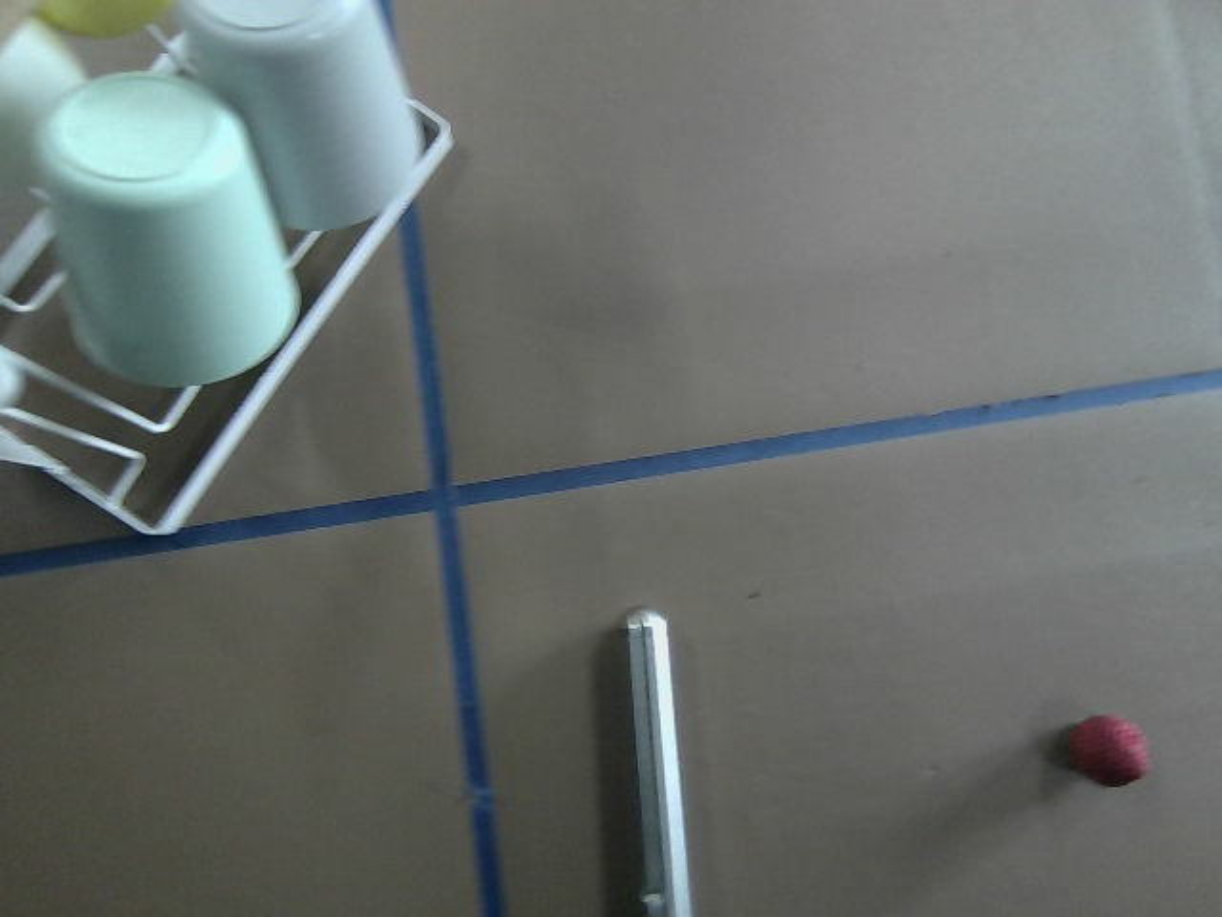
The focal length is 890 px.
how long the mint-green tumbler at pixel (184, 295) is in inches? 3.9 inches
